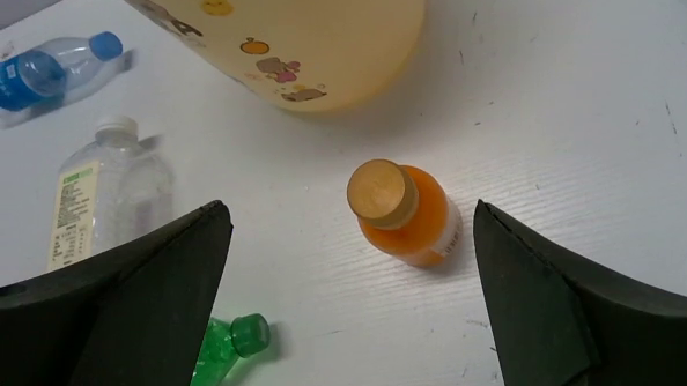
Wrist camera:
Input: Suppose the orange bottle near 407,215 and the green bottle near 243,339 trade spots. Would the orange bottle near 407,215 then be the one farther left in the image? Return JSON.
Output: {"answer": "yes"}
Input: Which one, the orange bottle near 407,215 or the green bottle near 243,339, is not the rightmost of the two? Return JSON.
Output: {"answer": "the green bottle"}
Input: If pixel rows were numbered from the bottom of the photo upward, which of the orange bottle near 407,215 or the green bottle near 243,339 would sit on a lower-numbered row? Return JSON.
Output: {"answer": "the green bottle"}
